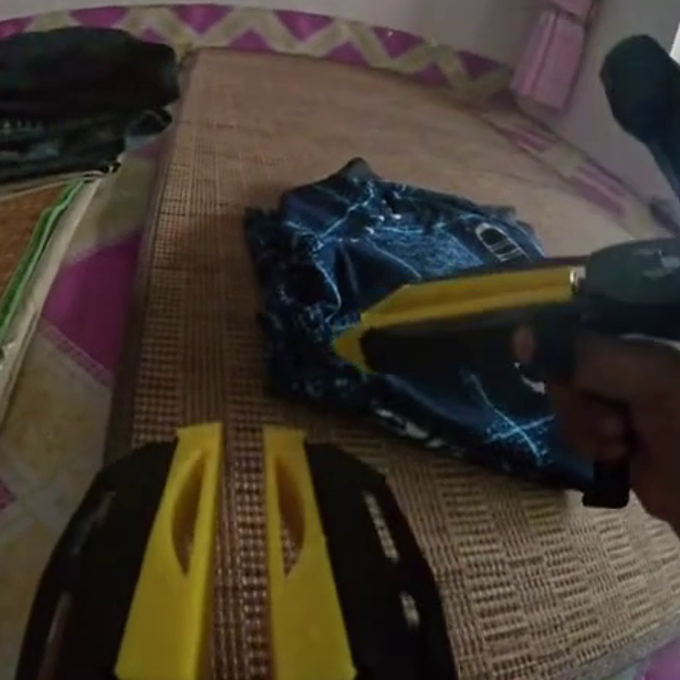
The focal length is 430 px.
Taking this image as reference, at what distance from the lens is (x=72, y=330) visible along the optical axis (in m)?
0.420

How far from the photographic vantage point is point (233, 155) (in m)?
0.796

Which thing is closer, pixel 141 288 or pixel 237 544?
pixel 237 544

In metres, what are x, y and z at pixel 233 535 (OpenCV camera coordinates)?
(-0.075, 0.142, 0.285)

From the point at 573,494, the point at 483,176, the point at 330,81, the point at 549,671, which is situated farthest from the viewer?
the point at 330,81

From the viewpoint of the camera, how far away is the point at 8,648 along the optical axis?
0.190 metres

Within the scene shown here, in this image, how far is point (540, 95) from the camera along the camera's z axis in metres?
2.219

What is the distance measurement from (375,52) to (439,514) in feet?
8.668

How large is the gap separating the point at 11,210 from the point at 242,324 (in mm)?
422

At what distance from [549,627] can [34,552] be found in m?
0.440

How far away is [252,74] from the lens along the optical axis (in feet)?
4.928

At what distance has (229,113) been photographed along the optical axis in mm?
1024

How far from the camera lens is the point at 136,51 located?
0.533 metres

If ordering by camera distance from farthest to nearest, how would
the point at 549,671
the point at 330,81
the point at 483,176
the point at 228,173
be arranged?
the point at 330,81 > the point at 483,176 > the point at 228,173 > the point at 549,671

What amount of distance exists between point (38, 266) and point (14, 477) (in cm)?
28.3

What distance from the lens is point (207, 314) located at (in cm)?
45.2

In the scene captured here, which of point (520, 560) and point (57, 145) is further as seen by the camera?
point (57, 145)

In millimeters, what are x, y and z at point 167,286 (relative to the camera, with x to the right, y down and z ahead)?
(-194, -66, 469)

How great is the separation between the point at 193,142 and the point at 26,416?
2.215 ft

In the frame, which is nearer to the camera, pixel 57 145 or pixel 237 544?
pixel 237 544

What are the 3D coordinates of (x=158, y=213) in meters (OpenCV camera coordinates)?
(-0.249, -0.190, 0.574)

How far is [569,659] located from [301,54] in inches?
105.52

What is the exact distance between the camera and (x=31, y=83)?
18.77 inches
